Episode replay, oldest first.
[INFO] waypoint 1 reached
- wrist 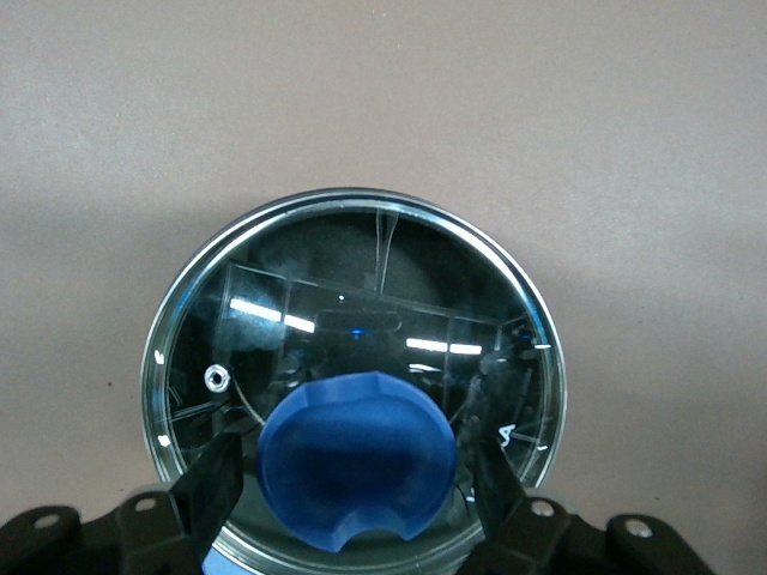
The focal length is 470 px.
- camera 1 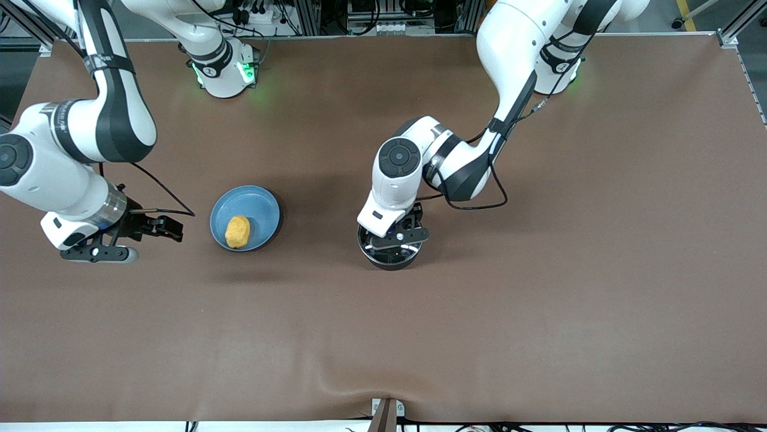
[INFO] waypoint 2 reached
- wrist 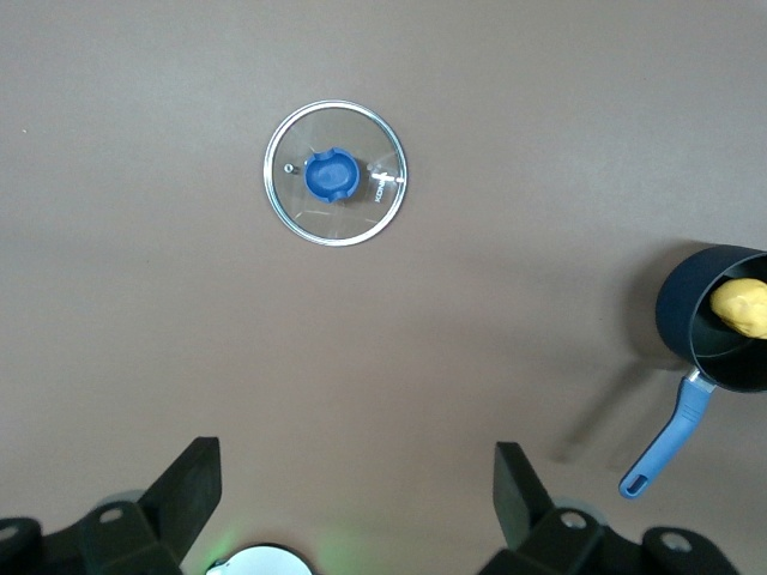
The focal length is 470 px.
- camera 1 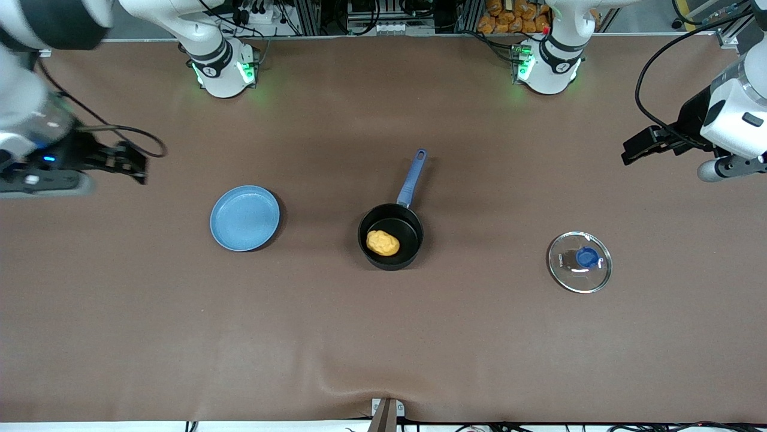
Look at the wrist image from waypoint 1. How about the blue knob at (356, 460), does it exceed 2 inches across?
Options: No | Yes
Yes

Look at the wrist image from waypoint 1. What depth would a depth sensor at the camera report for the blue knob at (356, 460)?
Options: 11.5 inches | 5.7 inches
5.7 inches

